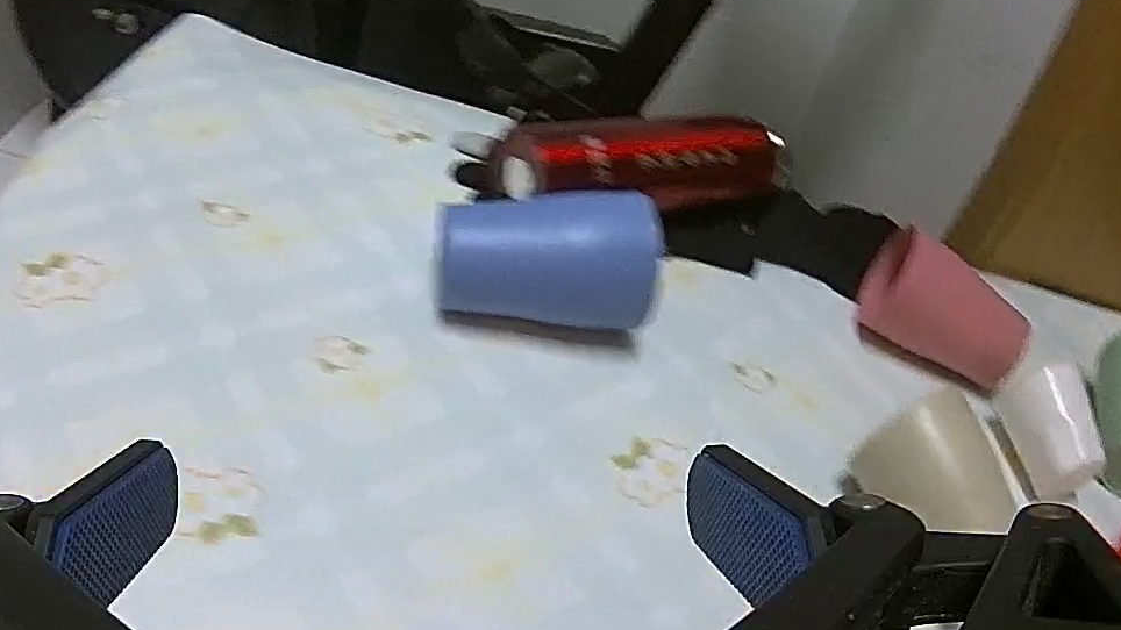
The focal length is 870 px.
- Estimate the physical length of the blue cup from the picture. No need to be exact.
- I'd put the blue cup at 0.11 m.
- Does the blue cup measure less than 0.025 m from side to side? Write 1 for yes and 0 for no.
- 0
- If I'm looking through this camera, how far away is the blue cup? No need to be exact.
- It's roughly 0.41 m from the lens.
